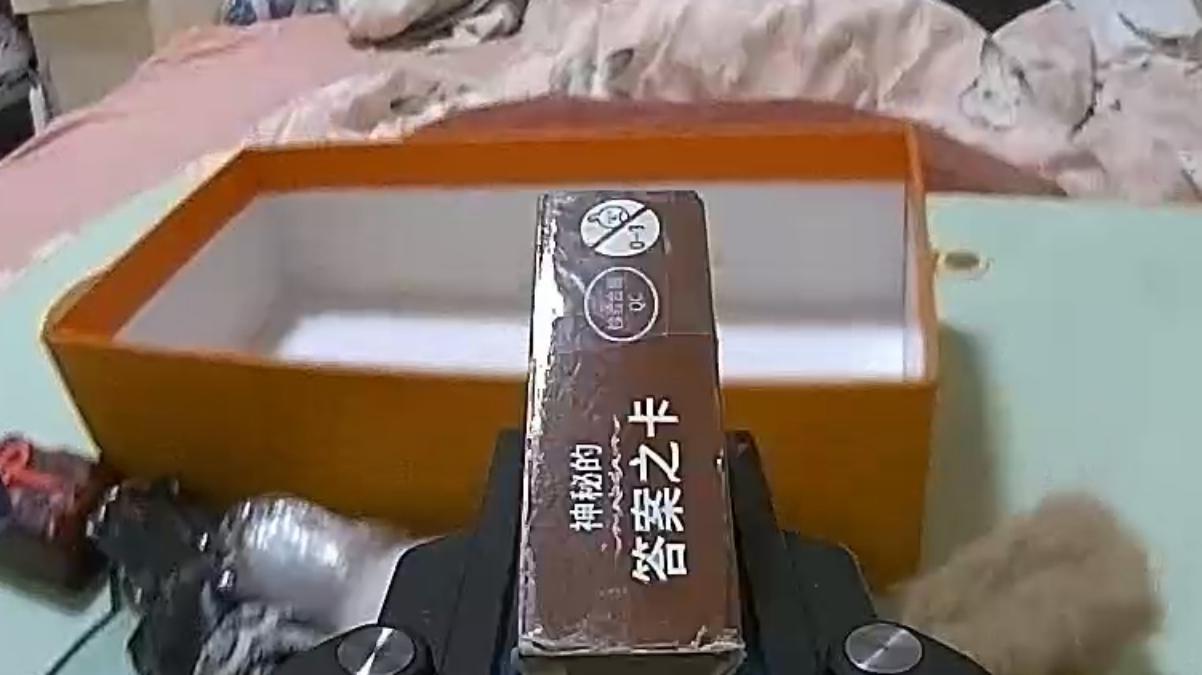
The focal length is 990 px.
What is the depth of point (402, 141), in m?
0.34
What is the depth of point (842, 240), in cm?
30.6
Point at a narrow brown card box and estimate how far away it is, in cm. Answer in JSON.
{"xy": [625, 603], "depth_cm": 8.1}
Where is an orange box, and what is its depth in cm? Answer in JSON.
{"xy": [322, 328], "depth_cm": 35.6}
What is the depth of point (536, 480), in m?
0.09
